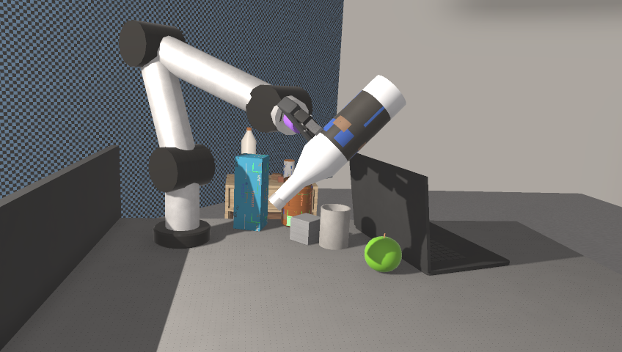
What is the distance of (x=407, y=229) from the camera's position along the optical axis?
1029 mm

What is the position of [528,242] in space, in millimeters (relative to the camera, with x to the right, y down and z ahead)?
(594, 181, 1250)

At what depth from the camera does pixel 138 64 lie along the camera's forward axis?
104.7cm

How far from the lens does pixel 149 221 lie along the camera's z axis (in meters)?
1.25

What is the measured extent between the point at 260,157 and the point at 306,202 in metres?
0.18

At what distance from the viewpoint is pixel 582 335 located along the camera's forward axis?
77.3 centimetres

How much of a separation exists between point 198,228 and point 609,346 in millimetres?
854

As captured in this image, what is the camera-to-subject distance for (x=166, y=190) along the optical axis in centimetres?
105.0

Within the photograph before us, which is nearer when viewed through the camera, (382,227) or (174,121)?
(174,121)

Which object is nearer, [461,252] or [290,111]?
[290,111]

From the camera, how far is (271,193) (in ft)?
8.63

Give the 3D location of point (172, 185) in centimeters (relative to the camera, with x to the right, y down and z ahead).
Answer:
(-31.4, 2.2, 103.6)

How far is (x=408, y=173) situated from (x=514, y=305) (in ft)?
1.07

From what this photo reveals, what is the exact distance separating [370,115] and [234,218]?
566 millimetres

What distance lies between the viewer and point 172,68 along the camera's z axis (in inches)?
41.62

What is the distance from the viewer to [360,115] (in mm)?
805

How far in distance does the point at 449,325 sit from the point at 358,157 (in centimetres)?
52.5

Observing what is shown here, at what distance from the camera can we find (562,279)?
1.01 m

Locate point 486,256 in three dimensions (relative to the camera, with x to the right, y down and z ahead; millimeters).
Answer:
(418, 191, 1091)

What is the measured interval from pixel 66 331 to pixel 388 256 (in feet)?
1.96
